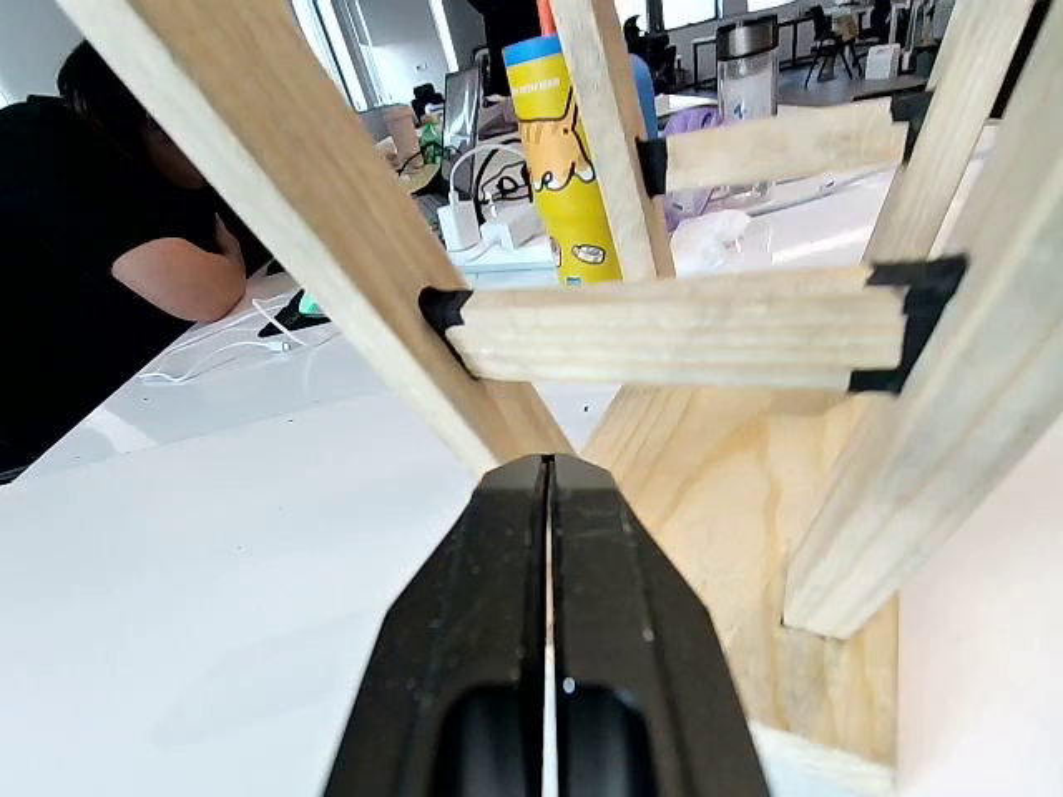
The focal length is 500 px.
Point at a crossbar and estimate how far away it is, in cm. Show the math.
Position in the image: (681, 327)
Endpoints: (455, 354), (938, 323)
Apparent size = sqrt((938 - 455)**2 + (354 - 323)**2) = 484 px
Actual size ~ 9.6 cm
Depth = focal length * actual size / apparent size = 500 * 9.6 / 484 = 9.9 cm
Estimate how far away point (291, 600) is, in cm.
25.1
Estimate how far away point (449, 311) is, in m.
0.118
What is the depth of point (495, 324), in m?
0.114
